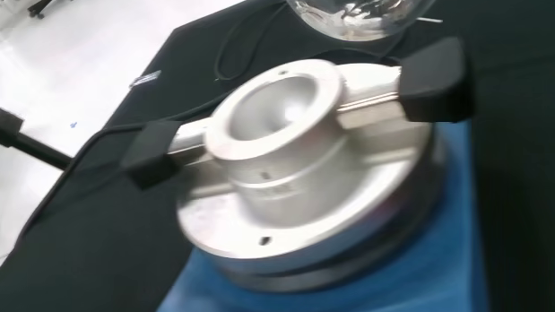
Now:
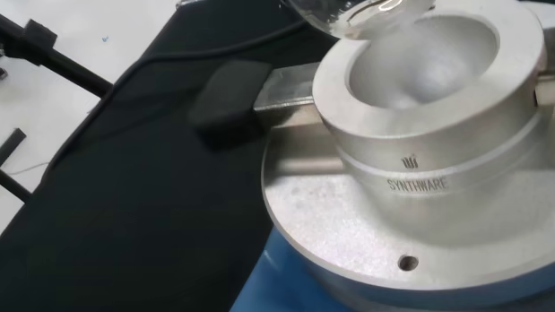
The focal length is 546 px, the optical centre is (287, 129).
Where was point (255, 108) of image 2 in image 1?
[169, 152]
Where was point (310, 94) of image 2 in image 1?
[204, 138]
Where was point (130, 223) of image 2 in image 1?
[90, 271]
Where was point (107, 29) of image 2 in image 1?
[74, 114]
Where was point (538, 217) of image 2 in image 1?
[343, 199]
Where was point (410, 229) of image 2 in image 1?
[270, 220]
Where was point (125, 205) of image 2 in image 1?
[86, 258]
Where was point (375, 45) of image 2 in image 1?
[249, 100]
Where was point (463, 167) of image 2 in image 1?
[300, 173]
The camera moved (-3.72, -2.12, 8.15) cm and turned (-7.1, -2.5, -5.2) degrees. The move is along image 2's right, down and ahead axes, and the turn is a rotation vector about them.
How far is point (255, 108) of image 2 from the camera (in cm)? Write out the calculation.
In image 1: (169, 152)
Lens distortion: small
Without the rotation = (169, 152) rotated by (7.1, 2.5, 5.2) degrees = (195, 75)
Disparity in x = 195 - 255 = -60 px
Pixels from centre = 195 - 287 = -92 px
Depth = (focal length · move right - pixels from centre · move ahead) / disparity = (546 · (-3.72) - (-92) · 8.15) / (-60) = (-2031.12 - (-749.8)) / (-60) = -1281.32 / (-60) = 21.4 cm
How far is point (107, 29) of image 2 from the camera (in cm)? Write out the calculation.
In image 1: (74, 114)
Lens distortion: small
Without the rotation = (74, 114) rotated by (7.1, 2.5, 5.2) degrees = (104, 28)
Disparity in x = 104 - 107 = -3 px, too small to triangulate
Estimated depth ≈ 300.5 cm
